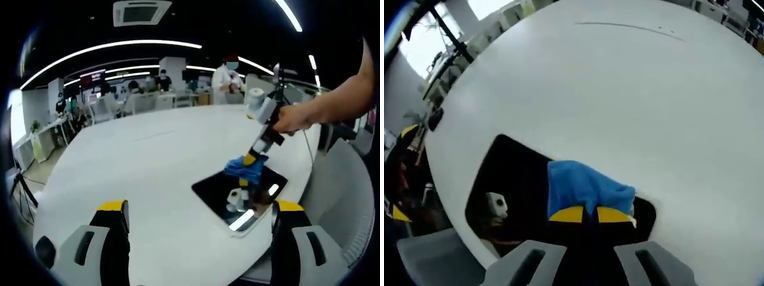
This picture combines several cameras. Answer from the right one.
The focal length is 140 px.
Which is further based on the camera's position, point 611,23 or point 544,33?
point 544,33

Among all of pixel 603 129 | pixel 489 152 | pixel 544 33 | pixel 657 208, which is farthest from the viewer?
pixel 544 33

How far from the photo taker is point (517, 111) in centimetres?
20.7

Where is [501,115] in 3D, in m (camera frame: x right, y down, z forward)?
(-0.123, -0.046, 0.216)

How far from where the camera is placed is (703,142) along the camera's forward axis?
4.69 inches

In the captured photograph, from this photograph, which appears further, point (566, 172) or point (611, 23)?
point (611, 23)

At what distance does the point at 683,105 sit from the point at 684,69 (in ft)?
0.28

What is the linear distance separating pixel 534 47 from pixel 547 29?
11.2 cm

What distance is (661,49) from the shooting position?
19.4 cm

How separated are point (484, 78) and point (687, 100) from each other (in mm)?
442

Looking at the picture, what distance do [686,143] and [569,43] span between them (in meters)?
0.29

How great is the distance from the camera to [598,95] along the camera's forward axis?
0.589ft

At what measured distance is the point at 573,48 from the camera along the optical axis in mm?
245

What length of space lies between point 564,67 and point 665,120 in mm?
181

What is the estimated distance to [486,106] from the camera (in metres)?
0.24

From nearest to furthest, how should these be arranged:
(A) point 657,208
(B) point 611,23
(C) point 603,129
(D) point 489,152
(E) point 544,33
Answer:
(A) point 657,208, (C) point 603,129, (D) point 489,152, (B) point 611,23, (E) point 544,33

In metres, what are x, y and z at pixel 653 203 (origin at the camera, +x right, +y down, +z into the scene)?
(0.076, 0.059, 0.114)

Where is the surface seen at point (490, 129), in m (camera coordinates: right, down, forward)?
(-0.141, -0.022, 0.210)

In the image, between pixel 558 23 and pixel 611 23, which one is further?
pixel 558 23

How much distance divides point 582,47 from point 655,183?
26.9 cm

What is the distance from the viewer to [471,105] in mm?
266

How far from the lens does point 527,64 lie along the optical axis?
262mm

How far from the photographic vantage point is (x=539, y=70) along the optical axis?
0.24 m
